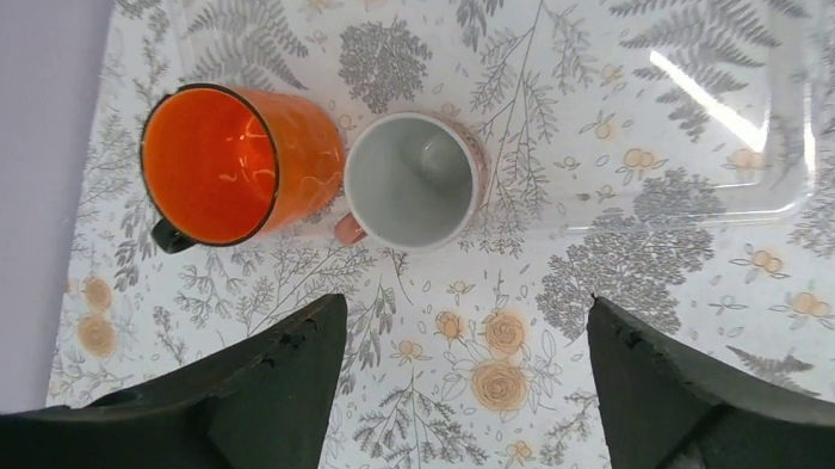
- Sweeping your eyes right to left across the picture, which one do you see second, the white-lined mug near (x=414, y=177) or the orange mug near (x=242, y=154)?
- the orange mug
- Which side of the photo is the orange mug near (x=242, y=154) not on, right or left?
- right
